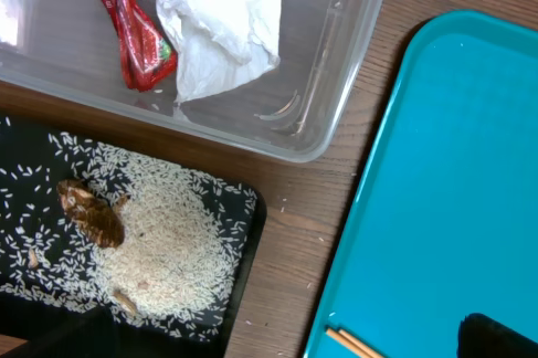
**Question:** Compared to the brown scrap at (91, 213), is the red wrapper at (139, 50) down or up on screen?
**Answer:** Up.

**Question:** To be placed on the rice at (168, 243), does the red wrapper at (139, 50) have to go down or up in the frame?
**Answer:** Down.

**Question:** Is the 0.057m finger gap too small to fit the brown scrap at (91, 213)? (yes/no)
**Answer:** No.

**Question:** left or right: which way must the rice at (168, 243) shift to be centred horizontally in the frame?
**Answer:** Right.

